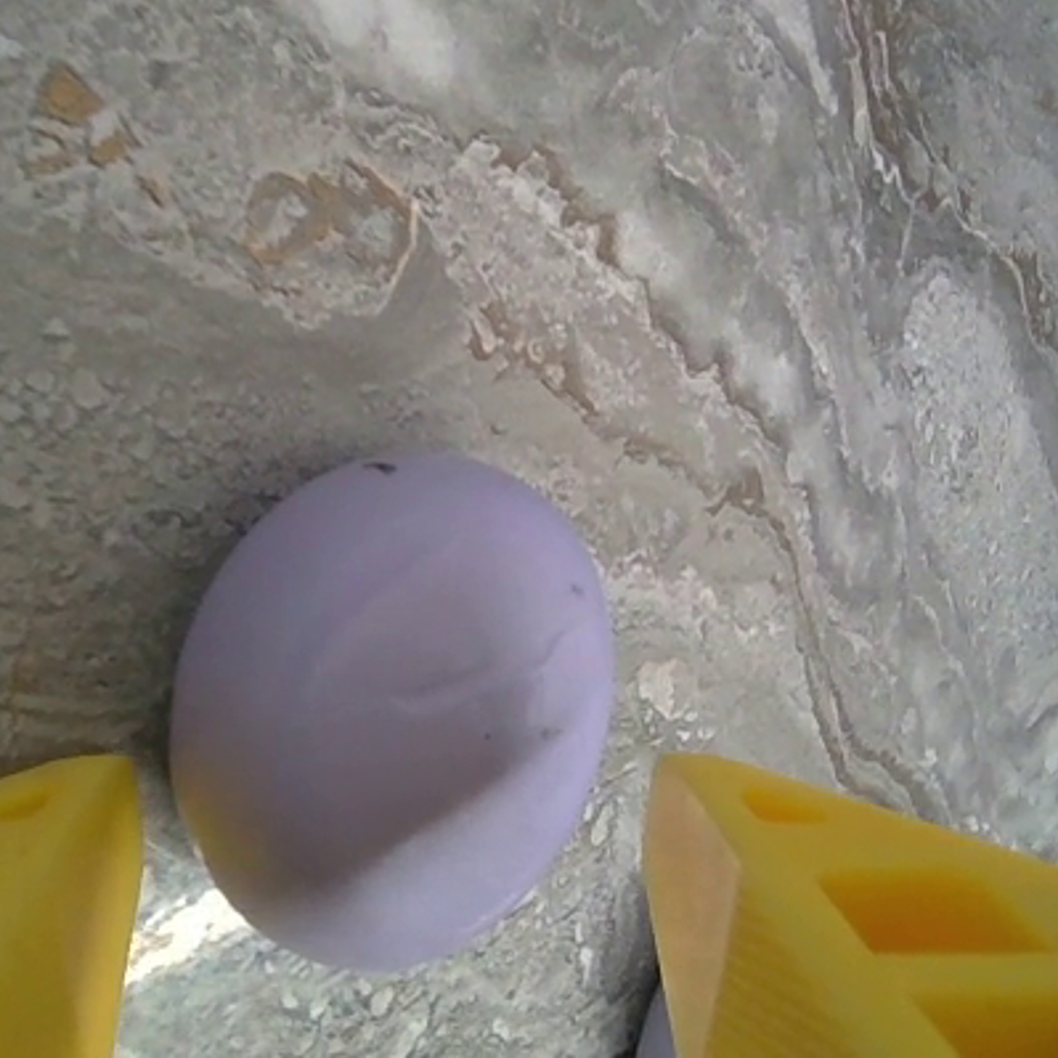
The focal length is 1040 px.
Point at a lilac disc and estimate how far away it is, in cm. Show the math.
Location: (391, 701)
Opposite edges: (317, 962), (460, 459)
Apparent span = √((460 − 317)² + (962 − 459)²) = 523 px
True span ≈ 4.7 cm
Distance from the camera = focal length × true span ÷ apparent span = 1040 × 4.7 ÷ 523 = 9.3 cm
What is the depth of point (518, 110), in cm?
12.3
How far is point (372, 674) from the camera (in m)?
0.090
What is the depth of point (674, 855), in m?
0.083
